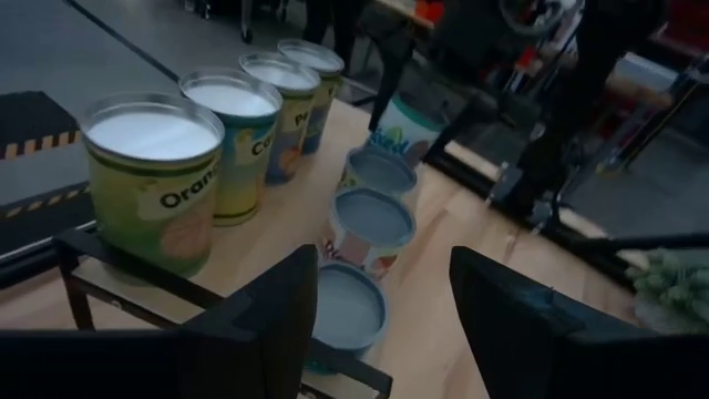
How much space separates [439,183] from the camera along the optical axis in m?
0.76

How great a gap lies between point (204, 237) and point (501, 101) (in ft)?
0.89

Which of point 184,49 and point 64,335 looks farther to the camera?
point 184,49

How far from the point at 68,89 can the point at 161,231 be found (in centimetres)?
255.2

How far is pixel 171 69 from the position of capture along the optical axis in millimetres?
2645

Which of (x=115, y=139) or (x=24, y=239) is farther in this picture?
(x=24, y=239)

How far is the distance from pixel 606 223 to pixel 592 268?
258.9cm

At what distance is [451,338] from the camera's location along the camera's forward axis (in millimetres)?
457

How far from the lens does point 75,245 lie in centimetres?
19.3

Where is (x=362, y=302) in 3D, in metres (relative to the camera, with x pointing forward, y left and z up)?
(0.234, -0.004, -0.064)

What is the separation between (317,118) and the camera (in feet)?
1.19

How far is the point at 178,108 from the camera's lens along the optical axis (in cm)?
20.9

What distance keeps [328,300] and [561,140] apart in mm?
563

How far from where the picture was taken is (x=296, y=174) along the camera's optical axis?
0.36 m

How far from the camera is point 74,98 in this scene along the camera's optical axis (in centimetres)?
203.7

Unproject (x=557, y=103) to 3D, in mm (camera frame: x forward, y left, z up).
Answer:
(583, -329, 163)

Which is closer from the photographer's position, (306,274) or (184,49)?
(306,274)
